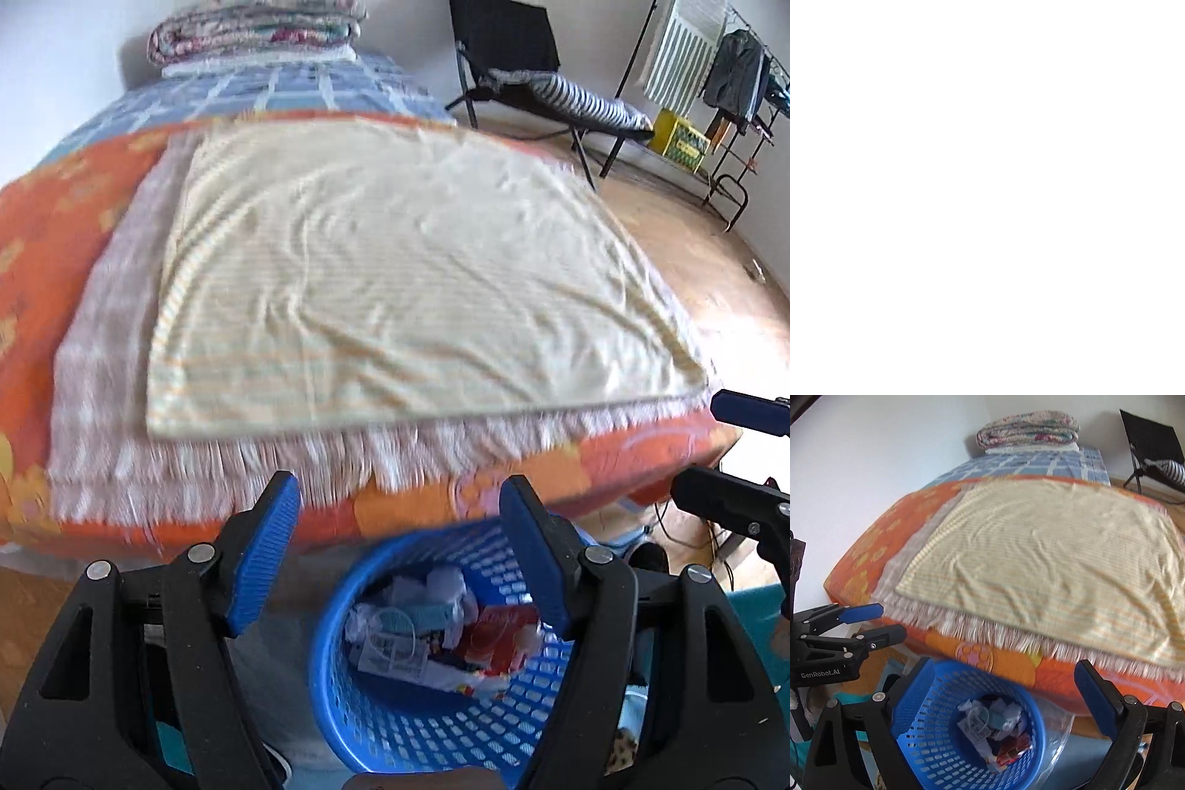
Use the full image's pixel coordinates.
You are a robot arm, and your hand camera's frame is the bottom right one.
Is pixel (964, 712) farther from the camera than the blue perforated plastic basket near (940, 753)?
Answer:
Yes.
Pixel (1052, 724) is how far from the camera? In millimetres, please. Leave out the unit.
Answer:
371
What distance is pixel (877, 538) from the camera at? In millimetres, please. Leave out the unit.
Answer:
587
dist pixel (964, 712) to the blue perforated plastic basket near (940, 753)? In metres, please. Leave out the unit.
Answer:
0.150
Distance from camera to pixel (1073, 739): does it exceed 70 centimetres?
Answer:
No.
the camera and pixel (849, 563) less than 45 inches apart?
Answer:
Yes.
